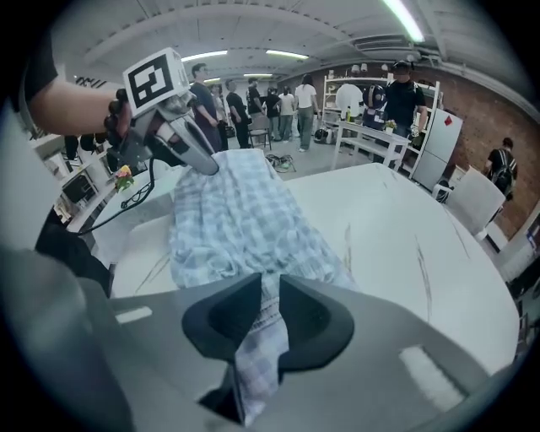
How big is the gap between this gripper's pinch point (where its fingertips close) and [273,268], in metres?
0.020

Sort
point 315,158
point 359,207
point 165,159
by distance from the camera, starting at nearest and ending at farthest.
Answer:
point 165,159, point 359,207, point 315,158

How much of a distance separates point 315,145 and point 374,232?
3585mm

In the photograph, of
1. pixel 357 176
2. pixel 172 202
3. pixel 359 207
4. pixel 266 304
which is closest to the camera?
pixel 266 304

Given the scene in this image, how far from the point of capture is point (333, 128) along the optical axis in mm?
3113

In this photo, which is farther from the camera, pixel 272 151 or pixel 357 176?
pixel 272 151

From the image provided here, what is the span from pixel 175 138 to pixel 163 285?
0.186 metres

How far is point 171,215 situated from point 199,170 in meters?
0.112

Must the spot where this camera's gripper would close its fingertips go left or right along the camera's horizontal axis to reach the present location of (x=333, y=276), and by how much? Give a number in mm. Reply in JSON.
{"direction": "right", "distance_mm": 72}

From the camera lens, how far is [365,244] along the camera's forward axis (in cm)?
14.5

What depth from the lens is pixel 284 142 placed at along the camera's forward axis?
337.8cm

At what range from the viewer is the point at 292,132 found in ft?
12.368

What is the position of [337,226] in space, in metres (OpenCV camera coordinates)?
(0.091, 0.021, 0.170)

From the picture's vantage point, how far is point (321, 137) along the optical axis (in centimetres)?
313.1

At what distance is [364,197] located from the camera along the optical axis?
216 mm

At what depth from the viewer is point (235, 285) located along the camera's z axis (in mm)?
82

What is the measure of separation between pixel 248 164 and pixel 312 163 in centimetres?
228.9

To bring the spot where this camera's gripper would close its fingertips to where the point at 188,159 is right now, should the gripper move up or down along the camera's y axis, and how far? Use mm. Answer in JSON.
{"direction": "up", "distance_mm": 126}

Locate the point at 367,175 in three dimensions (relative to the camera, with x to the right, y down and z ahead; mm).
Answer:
(243, -95, 279)

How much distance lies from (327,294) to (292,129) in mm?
4569

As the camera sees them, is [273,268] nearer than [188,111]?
Yes

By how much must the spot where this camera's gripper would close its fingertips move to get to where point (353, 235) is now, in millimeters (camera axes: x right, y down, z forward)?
(116, -20, 49)

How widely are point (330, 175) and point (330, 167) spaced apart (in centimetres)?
208.5

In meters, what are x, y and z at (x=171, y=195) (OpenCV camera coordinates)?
(-0.446, -0.073, 0.470)

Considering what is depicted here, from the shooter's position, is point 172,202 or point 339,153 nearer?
point 172,202

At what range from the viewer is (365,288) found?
10.5 cm

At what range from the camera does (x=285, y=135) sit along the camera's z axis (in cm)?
340.9
